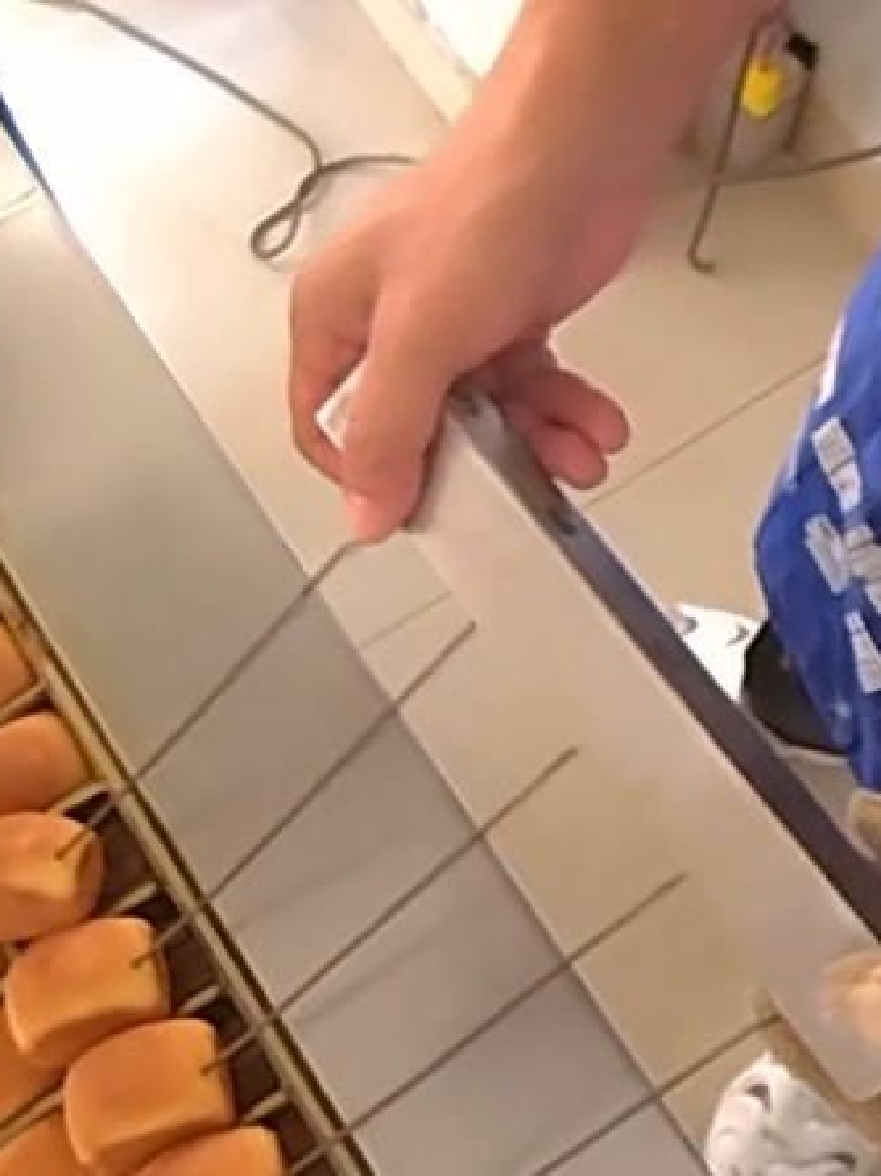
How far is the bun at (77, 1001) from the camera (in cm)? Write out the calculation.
Edges: (10, 1034), (162, 955)
True size ≈ 6.5 cm
Size in pixels = √((162 − 10)² + (1034 − 955)²) = 171 px
Focal length ≈ 1490 px
Depth = focal length × true size ÷ size in pixels = 1490 × 6.5 ÷ 171 = 56.6 cm
